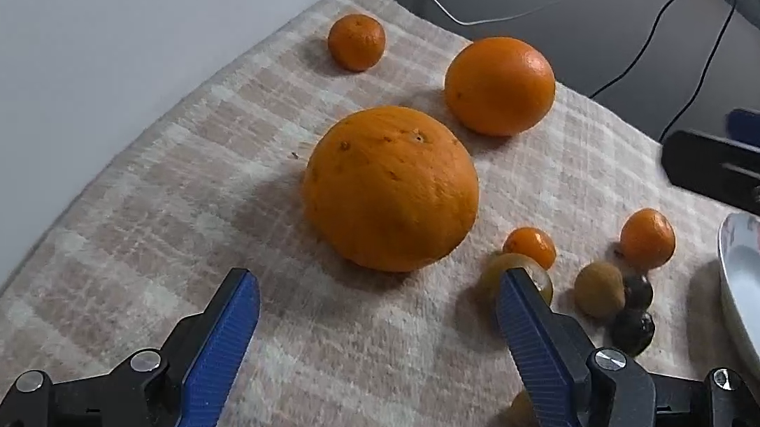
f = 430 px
Planning a pinch grasp: is the big orange at (391, 188) narrower than the 5 centimeters finger gap? Answer yes or no. no
Please tell me the depth of the checked cloth at (373, 404) as seen from the camera. (in centimeters) Round it. Digits only. 14
From the camera, how far is the big orange at (391, 188)? (in centimeters) Round it. Digits only. 15
